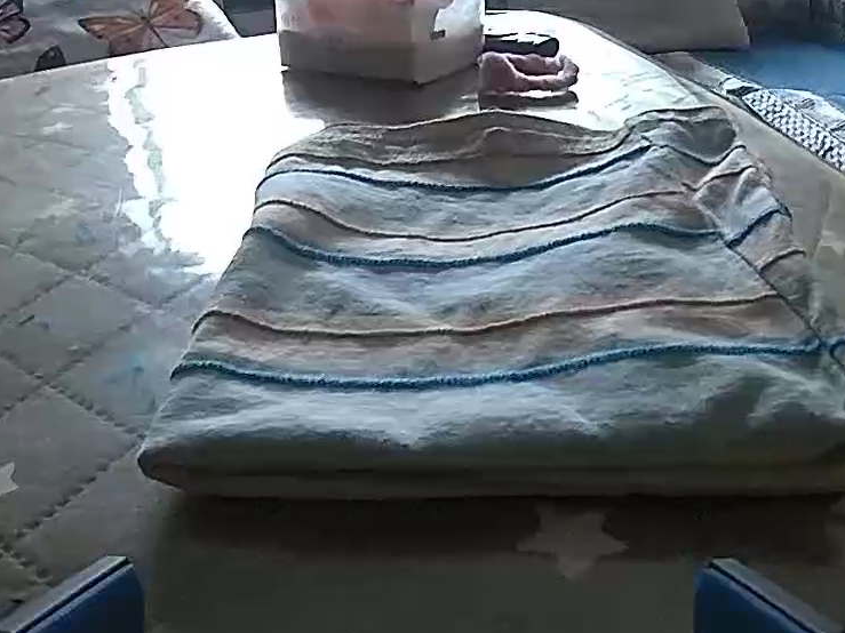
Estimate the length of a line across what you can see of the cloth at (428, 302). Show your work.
Actual size ~ 18.1 cm
Endpoints: (211, 305), (823, 299)
Size in the image = sqrt((823 - 211)**2 + (305 - 299)**2) = 612 px
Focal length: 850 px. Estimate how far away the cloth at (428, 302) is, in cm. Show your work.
Distance = focal length * actual size / size in the image = 850 * 18.1 / 612 = 25.1 cm
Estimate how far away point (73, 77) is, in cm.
59.5
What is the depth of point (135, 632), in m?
0.119
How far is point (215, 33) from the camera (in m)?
1.523
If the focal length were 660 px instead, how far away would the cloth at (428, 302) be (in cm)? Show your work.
Distance = focal length * actual size / size in the image = 660 * 18.1 / 612 = 19.5 cm
